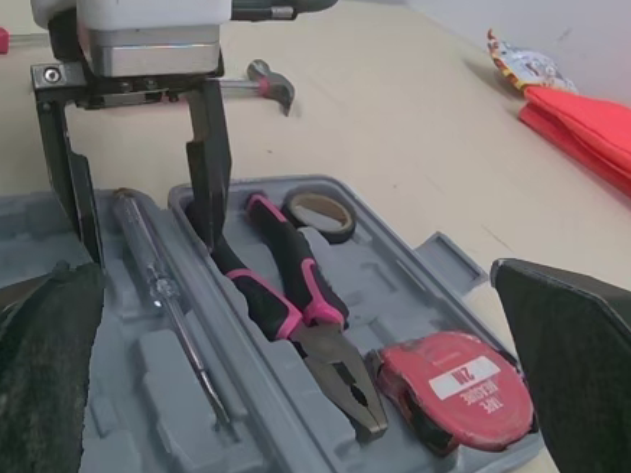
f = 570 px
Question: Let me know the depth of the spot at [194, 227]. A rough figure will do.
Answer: 29cm.

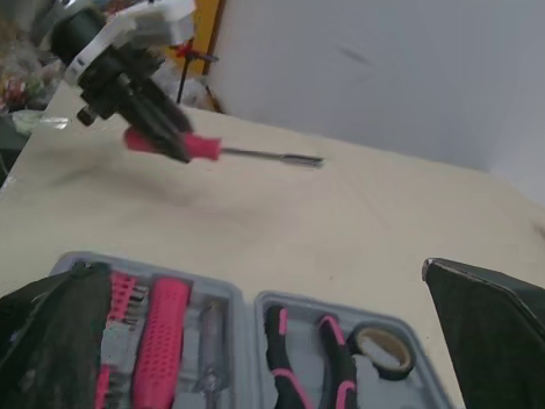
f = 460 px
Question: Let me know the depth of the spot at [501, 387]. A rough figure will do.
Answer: 7cm.

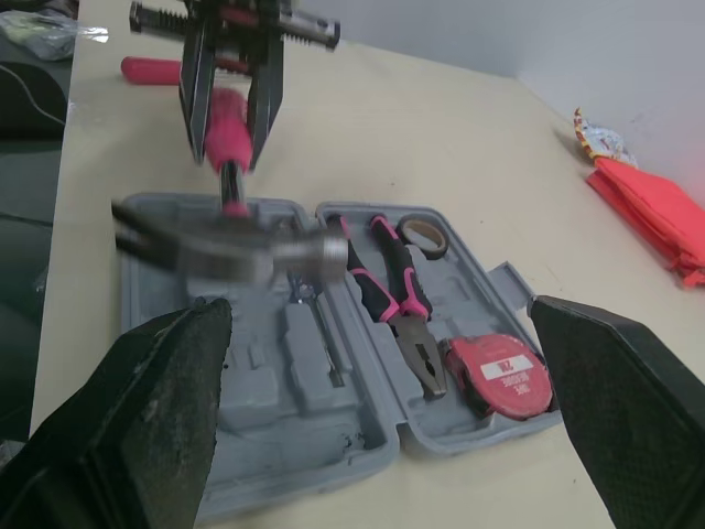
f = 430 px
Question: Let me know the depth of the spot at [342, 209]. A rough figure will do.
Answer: 34cm.

